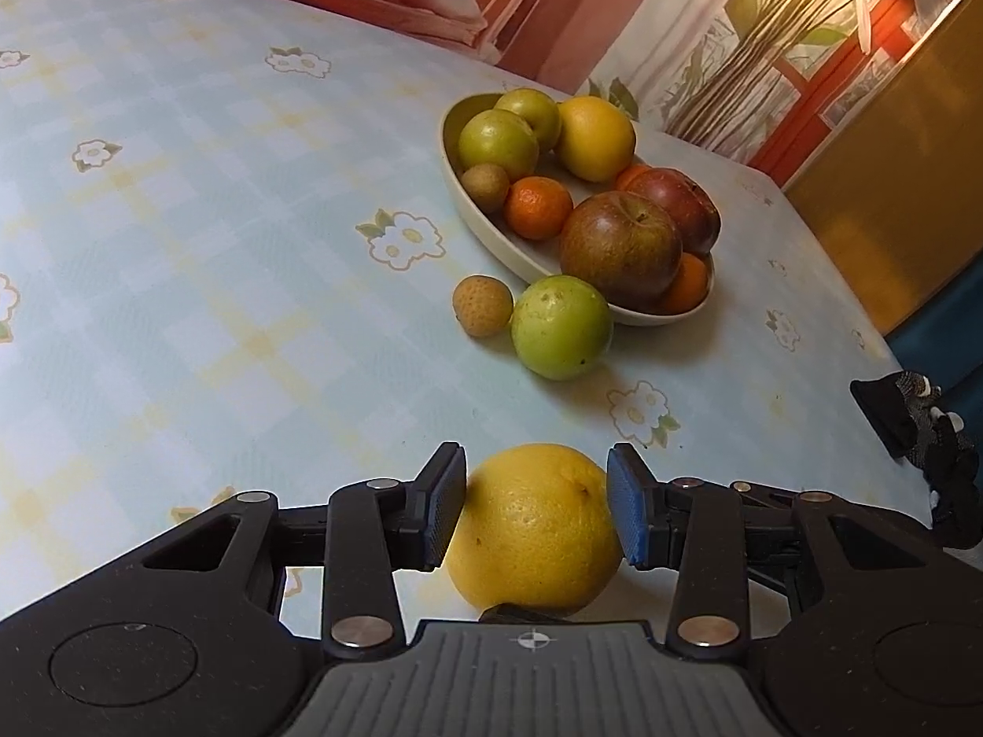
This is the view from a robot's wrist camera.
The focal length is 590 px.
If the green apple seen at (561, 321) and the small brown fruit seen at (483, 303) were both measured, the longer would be the green apple.
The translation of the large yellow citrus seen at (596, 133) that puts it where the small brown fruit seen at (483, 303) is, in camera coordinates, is 0.06 meters left, 0.11 meters down and 0.11 meters back.
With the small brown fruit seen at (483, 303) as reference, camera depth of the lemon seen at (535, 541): closer.
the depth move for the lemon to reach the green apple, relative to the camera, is farther
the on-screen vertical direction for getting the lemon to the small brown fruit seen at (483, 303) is up
